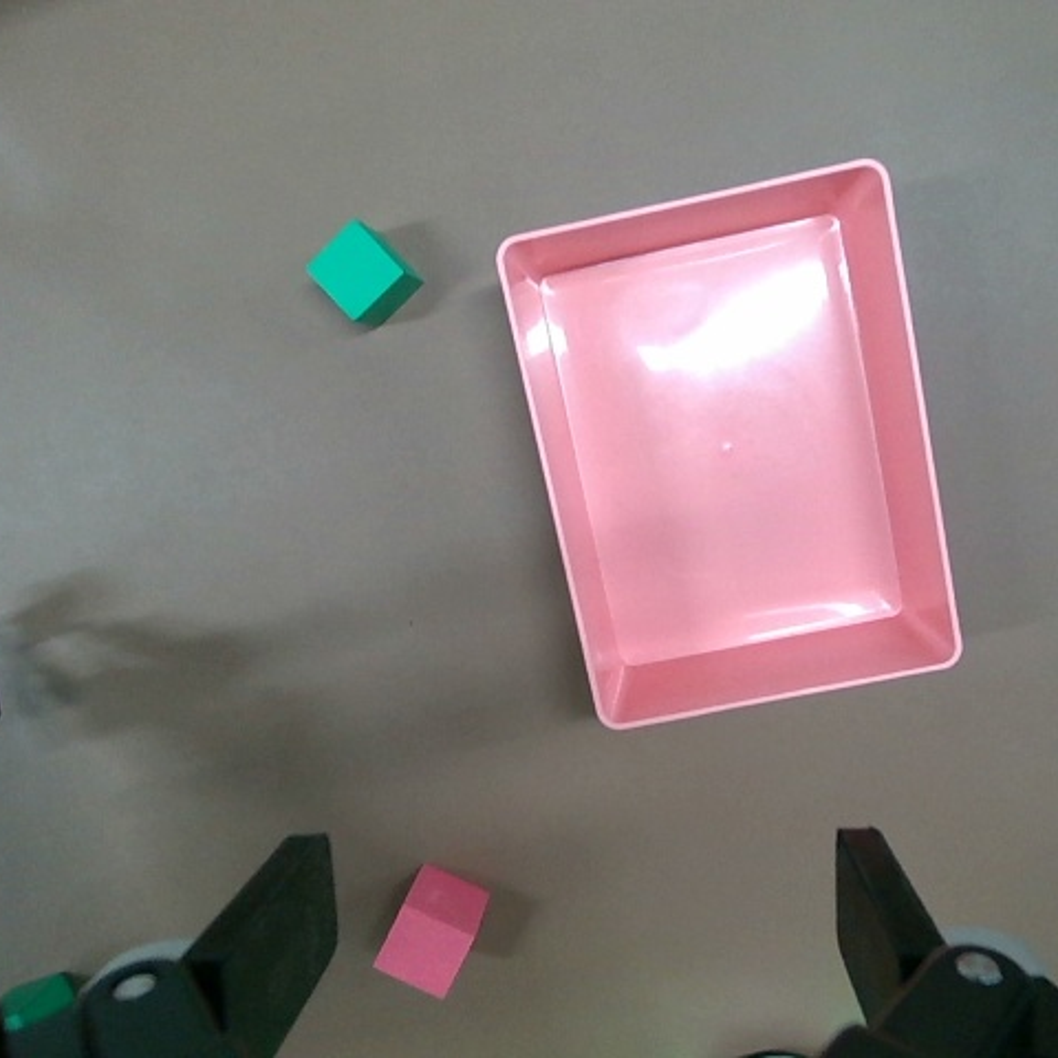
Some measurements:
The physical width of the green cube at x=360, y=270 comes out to 6 cm.
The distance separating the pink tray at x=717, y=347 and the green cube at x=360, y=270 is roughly 25 cm.
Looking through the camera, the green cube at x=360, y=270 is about 57 cm away.
